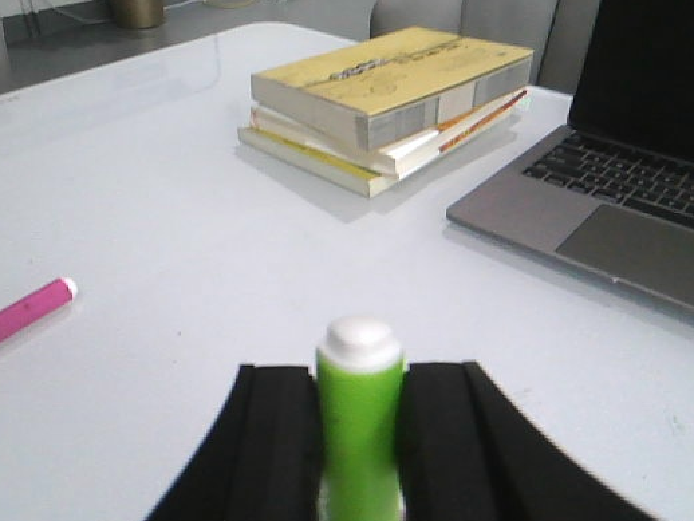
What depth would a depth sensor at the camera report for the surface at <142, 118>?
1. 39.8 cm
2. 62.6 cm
2. 62.6 cm

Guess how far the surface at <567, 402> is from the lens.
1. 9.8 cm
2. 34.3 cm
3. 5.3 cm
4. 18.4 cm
2. 34.3 cm

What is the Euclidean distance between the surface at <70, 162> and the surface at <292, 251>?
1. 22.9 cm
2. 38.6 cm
1. 22.9 cm

